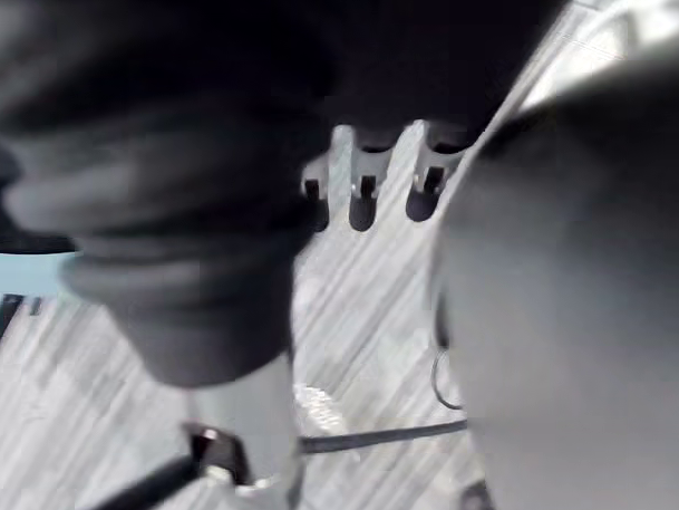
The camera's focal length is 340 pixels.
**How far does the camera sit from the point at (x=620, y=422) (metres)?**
0.076 m.

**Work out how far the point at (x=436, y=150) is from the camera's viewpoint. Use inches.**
5.2 in.

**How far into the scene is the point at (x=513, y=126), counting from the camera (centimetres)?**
13.9 cm.

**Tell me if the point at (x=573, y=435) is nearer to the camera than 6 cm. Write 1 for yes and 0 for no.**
0

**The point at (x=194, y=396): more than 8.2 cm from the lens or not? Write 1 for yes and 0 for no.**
0

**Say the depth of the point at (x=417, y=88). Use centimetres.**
6.9 cm.

